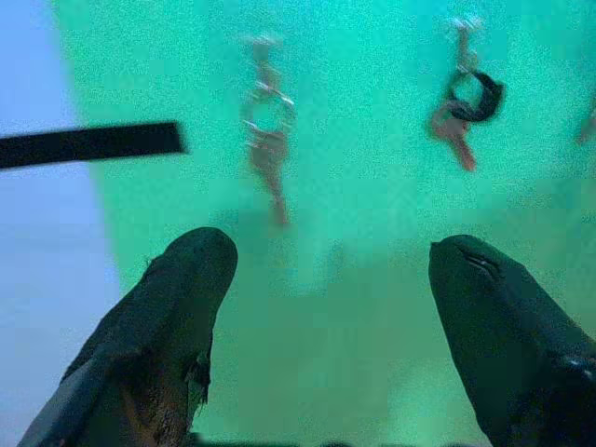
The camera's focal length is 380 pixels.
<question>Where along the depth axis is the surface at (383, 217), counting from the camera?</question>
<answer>22.3 centimeters from the camera.</answer>
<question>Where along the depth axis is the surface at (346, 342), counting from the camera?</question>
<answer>25.3 centimeters from the camera.</answer>
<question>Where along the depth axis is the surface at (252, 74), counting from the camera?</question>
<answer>18.5 centimeters from the camera.</answer>
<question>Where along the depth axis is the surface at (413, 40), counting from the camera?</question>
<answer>18.6 centimeters from the camera.</answer>
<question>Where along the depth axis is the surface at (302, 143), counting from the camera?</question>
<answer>20.1 centimeters from the camera.</answer>
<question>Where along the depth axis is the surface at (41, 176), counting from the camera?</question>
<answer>19.8 centimeters from the camera.</answer>
